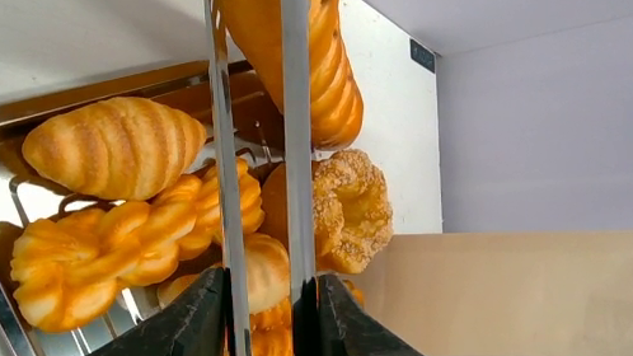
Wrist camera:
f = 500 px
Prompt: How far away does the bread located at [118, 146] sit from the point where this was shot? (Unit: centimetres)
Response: 30.4 cm

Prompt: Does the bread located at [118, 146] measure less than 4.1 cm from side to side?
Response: no

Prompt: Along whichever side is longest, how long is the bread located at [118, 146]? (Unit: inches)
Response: 4.7 in

